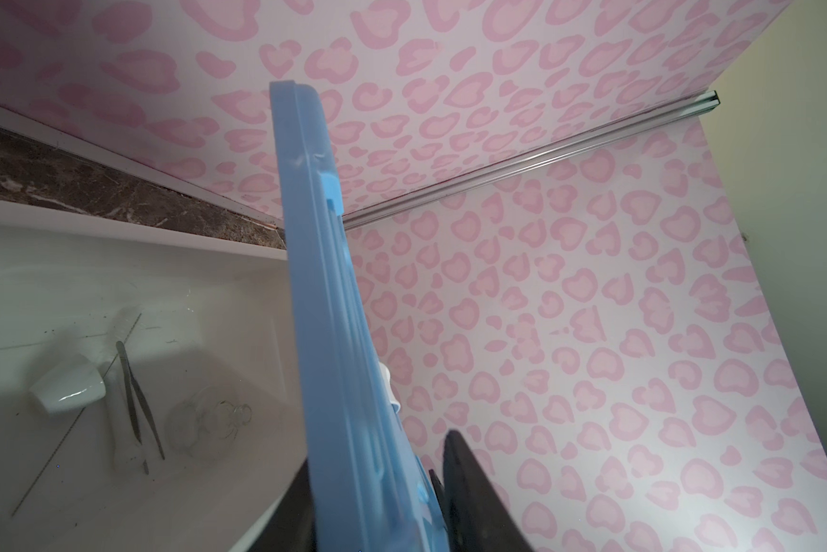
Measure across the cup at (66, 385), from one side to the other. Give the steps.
Real size ~ 4.1 cm
Edges: (56, 365), (78, 408)
Apparent size = sqrt((78 - 56)**2 + (408 - 365)**2) = 48 px
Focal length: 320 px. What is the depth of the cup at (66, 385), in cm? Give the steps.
Distance = focal length * real size / apparent size = 320 * 4.1 / 48 = 27.3 cm
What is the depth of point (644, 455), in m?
0.677
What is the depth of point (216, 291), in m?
0.426
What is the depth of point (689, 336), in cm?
67.0
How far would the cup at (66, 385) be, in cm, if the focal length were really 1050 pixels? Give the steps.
Distance = focal length * real size / apparent size = 1050 * 4.1 / 48 = 89.7 cm
